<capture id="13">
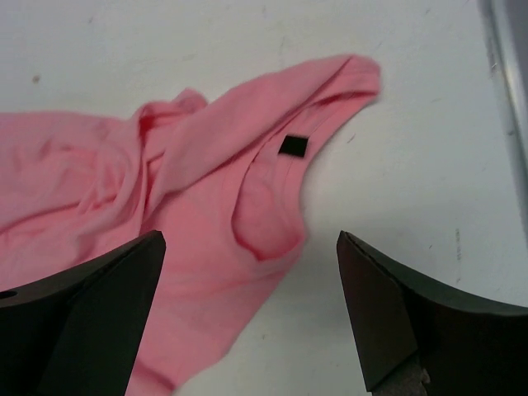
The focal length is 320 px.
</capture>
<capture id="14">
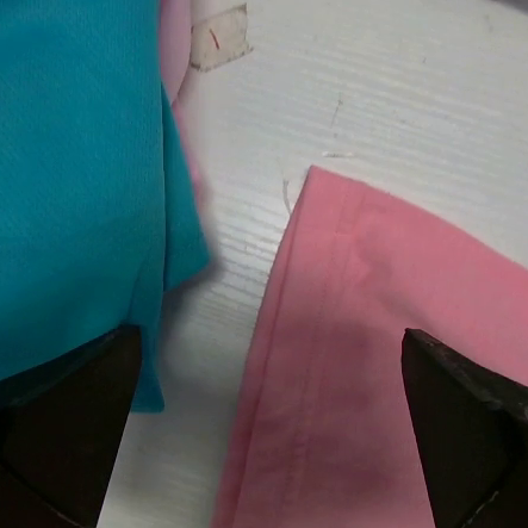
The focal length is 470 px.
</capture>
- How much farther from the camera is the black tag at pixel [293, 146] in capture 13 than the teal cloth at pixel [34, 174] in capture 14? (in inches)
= 4.4
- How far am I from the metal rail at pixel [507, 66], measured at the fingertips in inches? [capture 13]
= 10.7
